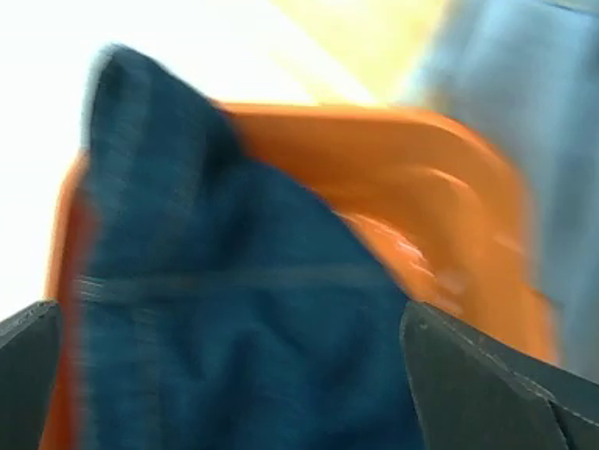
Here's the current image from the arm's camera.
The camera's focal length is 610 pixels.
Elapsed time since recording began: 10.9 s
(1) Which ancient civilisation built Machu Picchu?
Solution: Machu Picchu was built by the Inca, in the 15th century.
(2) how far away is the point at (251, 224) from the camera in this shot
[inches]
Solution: 13.9 inches
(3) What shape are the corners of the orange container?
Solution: The visible corners of the orange container are rounded.
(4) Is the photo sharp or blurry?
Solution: The photo is quite blurry, with few fine details visible.
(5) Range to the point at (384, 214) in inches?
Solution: 18.8 inches
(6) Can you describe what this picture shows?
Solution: A dark blue piece of fabric lies in an orange container, with dark gripper fingers at the lower edges and a lighter grey-blue material at the right.
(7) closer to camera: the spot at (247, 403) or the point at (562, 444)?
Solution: The point at (562, 444)
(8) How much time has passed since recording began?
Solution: 10.9 seconds have passed since recording began.
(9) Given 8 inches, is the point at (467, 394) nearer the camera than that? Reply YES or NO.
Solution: YES
